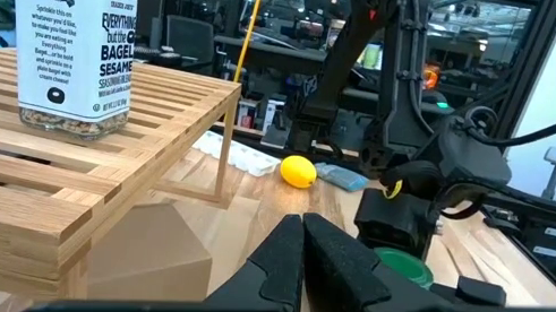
From where the picture was taken, point (451,259) is about 50.6 cm away.
The distance from the camera to point (43,86) is 17.1 cm.
From point (451,259) to point (456,258) it is 1.3 cm.
From the lens, point (391,171) is about 38.1 cm away.
